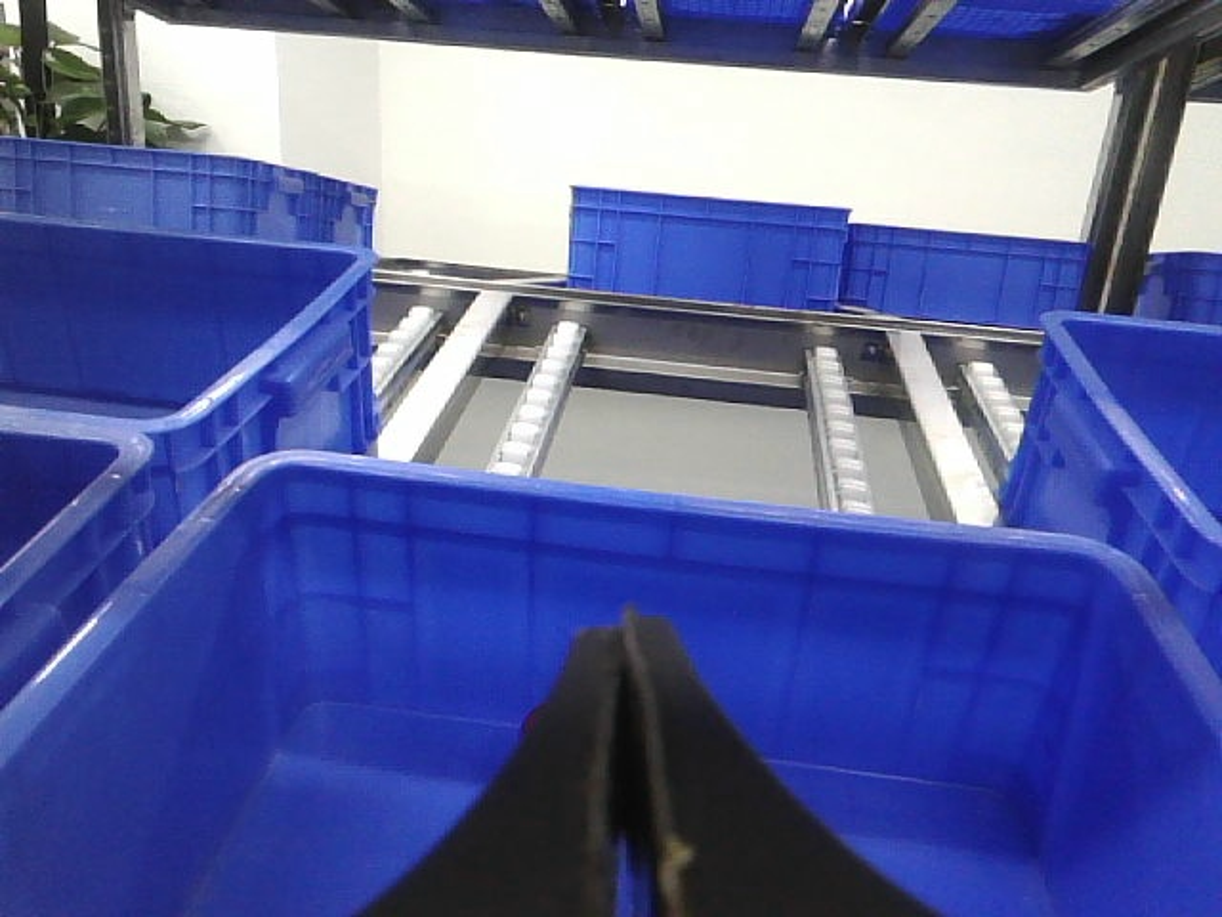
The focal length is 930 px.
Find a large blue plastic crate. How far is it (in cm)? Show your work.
Location: (634, 243)
Edges: (571, 238), (841, 260)
Apparent span = sqrt((841 - 571)**2 + (260 - 238)**2) = 271 px
Actual span ~ 39.9 cm
Depth = focal length * actual span / apparent span = 930 * 39.9 / 271 = 136.9 cm
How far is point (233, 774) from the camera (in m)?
0.46
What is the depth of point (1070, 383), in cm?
62.8
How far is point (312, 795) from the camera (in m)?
0.48
